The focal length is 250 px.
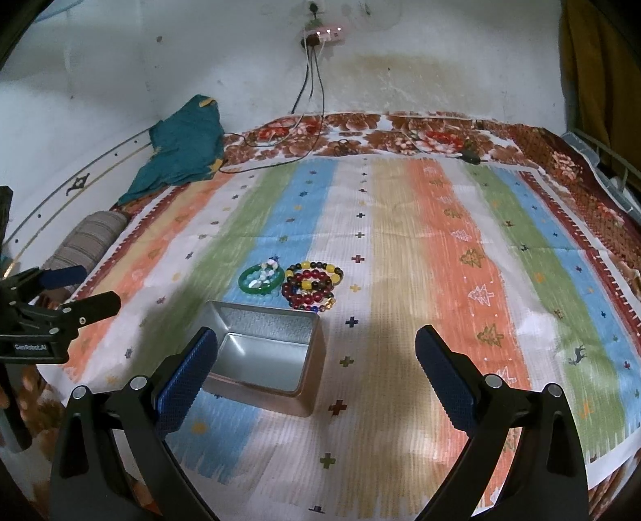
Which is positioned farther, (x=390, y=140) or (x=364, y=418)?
(x=390, y=140)

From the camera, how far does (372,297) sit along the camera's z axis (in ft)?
1.07

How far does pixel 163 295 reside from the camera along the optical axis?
377 millimetres

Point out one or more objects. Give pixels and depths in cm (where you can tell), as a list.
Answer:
- empty tin (277, 355): 28.0 cm
- striped cloth (403, 249): 38.5 cm
- green bangle (260, 282)

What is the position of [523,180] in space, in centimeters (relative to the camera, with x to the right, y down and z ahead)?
(61.5, -24.3, 54.2)

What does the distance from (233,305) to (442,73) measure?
1.07 m

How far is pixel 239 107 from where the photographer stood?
37.60 inches

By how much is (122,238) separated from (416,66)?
3.955 ft

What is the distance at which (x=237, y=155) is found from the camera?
0.89 m

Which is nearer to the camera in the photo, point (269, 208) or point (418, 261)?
point (418, 261)

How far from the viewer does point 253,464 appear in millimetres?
168

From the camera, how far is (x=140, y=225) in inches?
24.29

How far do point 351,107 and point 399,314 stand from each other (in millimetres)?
917

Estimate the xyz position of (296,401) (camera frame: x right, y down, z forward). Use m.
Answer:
(-0.020, 0.120, 0.188)

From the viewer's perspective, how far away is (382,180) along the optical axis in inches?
22.87

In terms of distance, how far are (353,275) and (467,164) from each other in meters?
0.56

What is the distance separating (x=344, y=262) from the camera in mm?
383

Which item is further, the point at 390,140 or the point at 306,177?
the point at 390,140
